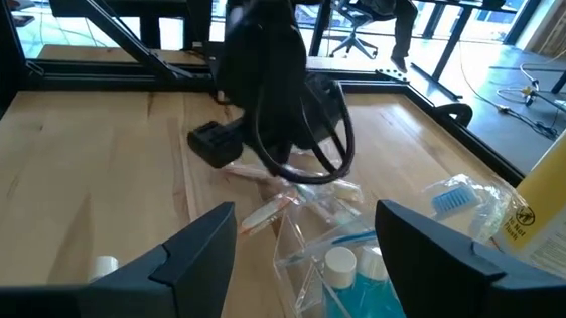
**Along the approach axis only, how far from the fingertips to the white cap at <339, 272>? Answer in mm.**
90 millimeters

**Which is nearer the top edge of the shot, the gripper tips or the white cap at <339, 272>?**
The gripper tips

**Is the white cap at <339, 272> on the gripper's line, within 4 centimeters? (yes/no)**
No

